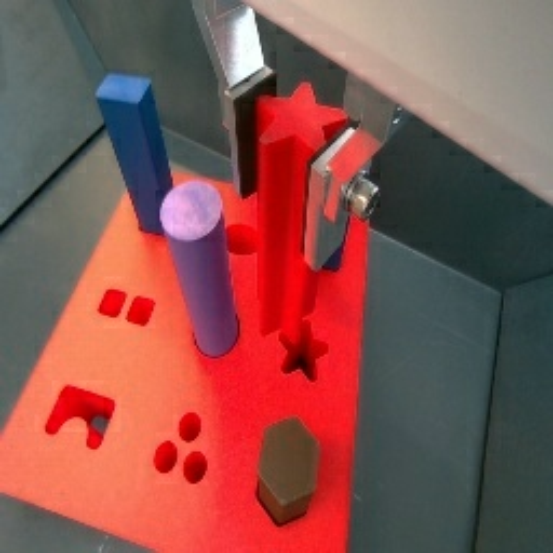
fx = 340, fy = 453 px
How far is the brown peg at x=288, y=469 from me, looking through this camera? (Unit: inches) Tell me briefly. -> 6.6 inches or so.
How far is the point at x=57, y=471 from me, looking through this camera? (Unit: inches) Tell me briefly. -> 8.4 inches or so.
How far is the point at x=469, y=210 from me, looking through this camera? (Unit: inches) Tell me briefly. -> 12.2 inches or so.
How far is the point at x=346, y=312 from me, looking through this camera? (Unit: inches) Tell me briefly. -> 10.4 inches or so.
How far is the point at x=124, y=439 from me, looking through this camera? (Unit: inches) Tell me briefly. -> 8.7 inches or so.
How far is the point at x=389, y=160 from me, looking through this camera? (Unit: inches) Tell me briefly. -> 12.8 inches or so.
